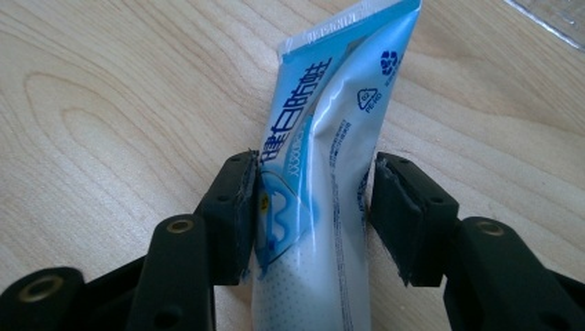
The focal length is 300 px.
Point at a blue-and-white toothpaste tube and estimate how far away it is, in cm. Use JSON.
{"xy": [340, 58], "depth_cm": 8.3}
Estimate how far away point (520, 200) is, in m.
0.116
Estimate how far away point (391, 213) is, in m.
0.084
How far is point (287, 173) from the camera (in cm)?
7.4
